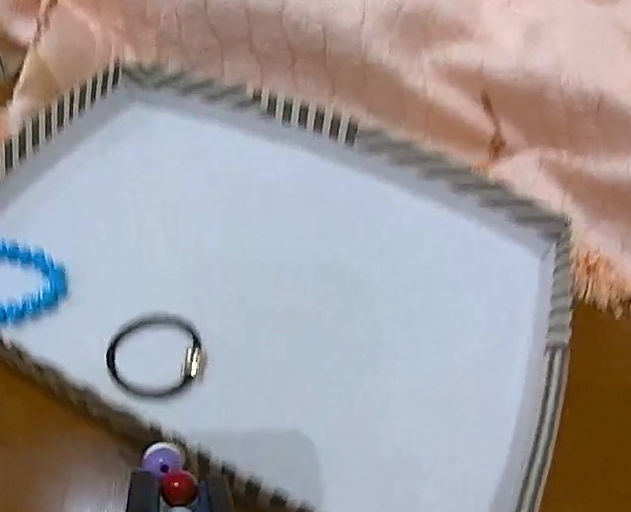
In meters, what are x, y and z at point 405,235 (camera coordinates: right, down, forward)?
(0.054, -0.013, 0.307)

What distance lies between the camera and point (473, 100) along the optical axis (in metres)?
0.368

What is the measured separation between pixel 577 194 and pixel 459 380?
19.2 cm

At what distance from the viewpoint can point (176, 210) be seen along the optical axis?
29.4 centimetres

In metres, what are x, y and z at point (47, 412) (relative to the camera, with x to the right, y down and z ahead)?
(-0.120, 0.069, 0.200)

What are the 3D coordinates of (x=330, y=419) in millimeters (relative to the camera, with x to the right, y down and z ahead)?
(8, 71, 220)

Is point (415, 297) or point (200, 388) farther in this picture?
point (415, 297)

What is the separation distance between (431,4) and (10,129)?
327 millimetres

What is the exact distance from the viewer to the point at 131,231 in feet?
0.913

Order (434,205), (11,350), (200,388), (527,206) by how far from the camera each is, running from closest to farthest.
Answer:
(11,350), (200,388), (527,206), (434,205)

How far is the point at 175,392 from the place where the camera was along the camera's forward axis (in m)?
0.214

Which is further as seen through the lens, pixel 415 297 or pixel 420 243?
pixel 420 243

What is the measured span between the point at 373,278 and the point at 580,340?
14.0cm

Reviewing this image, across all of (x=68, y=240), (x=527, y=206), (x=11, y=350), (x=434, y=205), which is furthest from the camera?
(x=434, y=205)

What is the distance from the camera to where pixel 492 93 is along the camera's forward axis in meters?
0.356

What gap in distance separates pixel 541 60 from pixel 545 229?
0.122 meters

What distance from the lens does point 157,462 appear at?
0.119m

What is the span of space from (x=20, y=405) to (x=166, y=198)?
15.1cm

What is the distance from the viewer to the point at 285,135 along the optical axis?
1.127ft

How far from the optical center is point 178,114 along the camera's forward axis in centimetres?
36.3

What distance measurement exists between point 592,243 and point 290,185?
0.735ft

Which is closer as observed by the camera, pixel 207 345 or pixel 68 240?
pixel 207 345

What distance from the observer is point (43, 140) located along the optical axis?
299 mm
